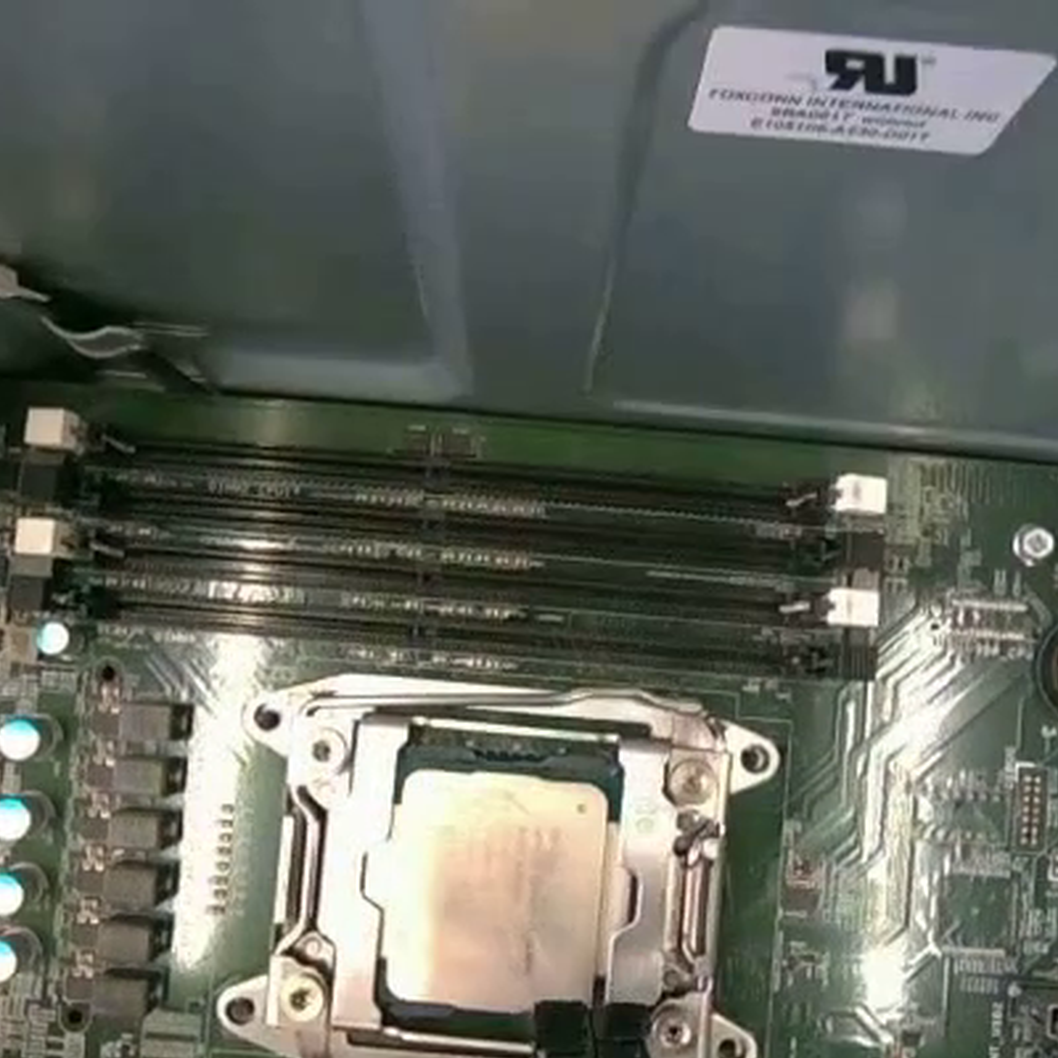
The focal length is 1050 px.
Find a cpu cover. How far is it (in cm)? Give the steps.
Pixel: (318, 858)
Endpoints: (280, 869), (718, 901)
Apparent size = √((718 − 280)² + (901 − 869)²) = 439 px
Actual size ≈ 8.2 cm
Distance = focal length × actual size ÷ apparent size = 1050 × 8.2 ÷ 439 = 19.6 cm
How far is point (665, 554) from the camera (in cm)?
20.3
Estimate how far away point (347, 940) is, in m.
0.194
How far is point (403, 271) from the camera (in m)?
0.151
